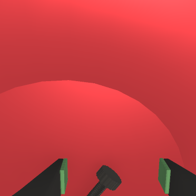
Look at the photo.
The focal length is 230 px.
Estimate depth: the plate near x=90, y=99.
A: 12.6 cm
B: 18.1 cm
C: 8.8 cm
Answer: A
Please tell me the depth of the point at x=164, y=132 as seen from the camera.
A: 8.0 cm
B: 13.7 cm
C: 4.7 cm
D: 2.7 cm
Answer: B
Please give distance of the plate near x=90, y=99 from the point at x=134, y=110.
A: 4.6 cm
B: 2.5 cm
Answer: B
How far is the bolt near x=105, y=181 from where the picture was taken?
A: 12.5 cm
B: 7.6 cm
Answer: A
